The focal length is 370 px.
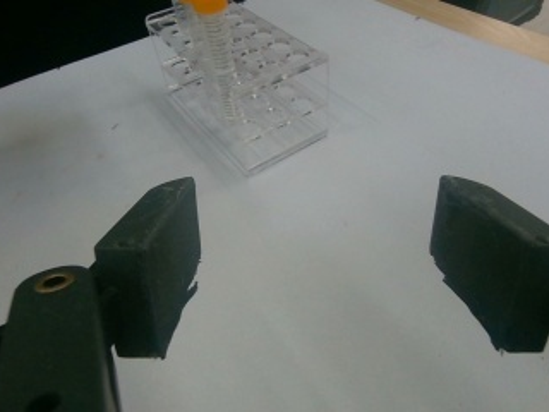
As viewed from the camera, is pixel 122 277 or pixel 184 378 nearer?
pixel 122 277

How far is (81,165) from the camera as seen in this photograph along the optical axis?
0.316 metres

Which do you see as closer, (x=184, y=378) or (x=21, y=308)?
(x=21, y=308)

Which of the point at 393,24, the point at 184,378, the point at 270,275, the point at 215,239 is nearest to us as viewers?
the point at 184,378

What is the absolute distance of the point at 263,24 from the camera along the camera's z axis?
30.3cm

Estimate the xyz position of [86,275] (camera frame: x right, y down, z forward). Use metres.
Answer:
(-0.035, 0.013, 0.071)

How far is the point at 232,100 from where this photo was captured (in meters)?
0.242

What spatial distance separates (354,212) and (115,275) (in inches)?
8.11

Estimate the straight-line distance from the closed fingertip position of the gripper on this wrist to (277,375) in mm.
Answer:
116

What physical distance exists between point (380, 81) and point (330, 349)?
0.266 metres

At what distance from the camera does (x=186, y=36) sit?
29.8 cm

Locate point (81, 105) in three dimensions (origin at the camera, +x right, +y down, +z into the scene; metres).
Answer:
(-0.191, -0.100, 0.377)

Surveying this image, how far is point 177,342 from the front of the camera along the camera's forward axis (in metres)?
0.211

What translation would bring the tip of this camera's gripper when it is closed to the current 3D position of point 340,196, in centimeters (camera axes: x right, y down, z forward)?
(3.5, -1.3, 15.7)

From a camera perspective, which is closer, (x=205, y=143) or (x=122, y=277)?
(x=122, y=277)

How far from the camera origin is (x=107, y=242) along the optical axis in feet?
0.238

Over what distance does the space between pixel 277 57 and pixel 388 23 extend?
242 millimetres

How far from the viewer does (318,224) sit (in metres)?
0.255

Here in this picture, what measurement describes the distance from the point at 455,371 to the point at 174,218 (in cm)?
17.2

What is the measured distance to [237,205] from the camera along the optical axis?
0.273 meters

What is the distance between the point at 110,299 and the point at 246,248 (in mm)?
178

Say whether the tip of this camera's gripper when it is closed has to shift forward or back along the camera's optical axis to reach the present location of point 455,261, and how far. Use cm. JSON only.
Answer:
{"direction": "back", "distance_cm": 2.3}

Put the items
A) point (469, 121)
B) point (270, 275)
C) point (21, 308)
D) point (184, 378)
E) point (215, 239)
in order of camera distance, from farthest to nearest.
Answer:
point (469, 121) → point (215, 239) → point (270, 275) → point (184, 378) → point (21, 308)

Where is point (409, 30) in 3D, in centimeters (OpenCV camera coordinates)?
(15.6, -20.3, 42.2)

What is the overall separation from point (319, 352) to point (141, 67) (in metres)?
0.360

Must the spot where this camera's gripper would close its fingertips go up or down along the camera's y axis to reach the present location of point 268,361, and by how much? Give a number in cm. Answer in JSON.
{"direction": "down", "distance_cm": 7.6}

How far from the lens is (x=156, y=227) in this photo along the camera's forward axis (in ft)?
0.255
